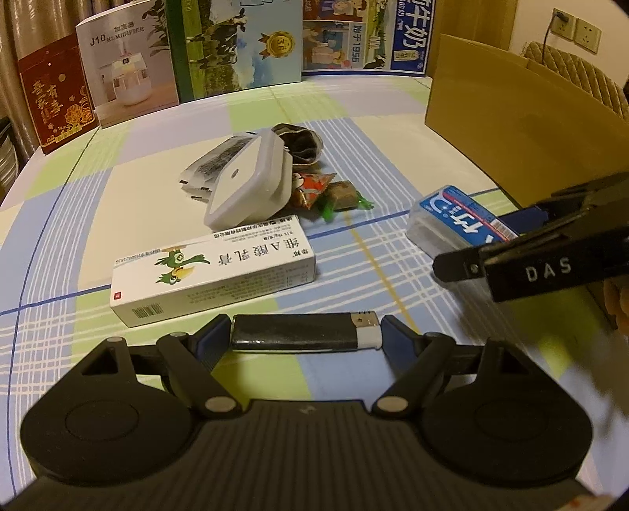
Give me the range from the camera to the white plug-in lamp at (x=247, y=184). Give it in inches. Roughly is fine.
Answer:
About 6 in
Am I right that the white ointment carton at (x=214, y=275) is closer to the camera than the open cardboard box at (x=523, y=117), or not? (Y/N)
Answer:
Y
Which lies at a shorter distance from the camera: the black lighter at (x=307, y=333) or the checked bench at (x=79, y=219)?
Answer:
The black lighter
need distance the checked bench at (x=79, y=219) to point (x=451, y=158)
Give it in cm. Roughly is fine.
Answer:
About 39 cm
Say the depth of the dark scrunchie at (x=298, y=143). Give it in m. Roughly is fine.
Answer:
About 0.22 m
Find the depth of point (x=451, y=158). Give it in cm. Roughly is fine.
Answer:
About 29 cm
